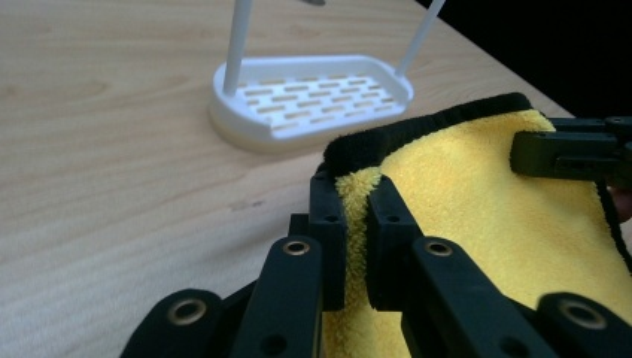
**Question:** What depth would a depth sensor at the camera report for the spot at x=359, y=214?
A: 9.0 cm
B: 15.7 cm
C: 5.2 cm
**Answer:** A

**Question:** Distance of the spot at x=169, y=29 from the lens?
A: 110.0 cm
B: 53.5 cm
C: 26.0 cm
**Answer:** C

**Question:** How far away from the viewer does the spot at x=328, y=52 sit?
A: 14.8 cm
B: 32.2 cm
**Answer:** B

